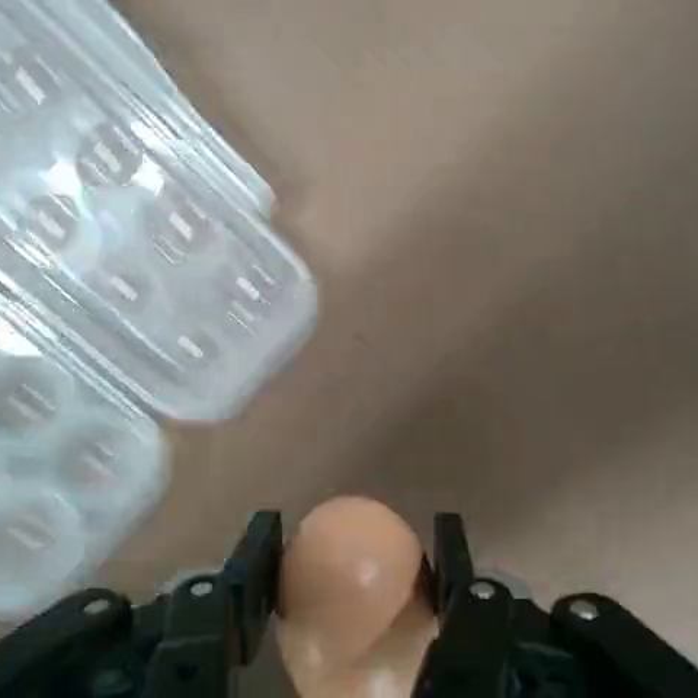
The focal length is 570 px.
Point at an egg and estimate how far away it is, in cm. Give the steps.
Pixel: (354, 559)
Edges: (279, 596), (426, 596)
Size in the image = 426 - 279 = 147 px
Actual size ≈ 3.5 cm
Depth = focal length × actual size / size in the image = 570 × 3.5 / 147 = 13.6 cm
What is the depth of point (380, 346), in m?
0.318
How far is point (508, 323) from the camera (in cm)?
32.4
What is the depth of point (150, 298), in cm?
29.6
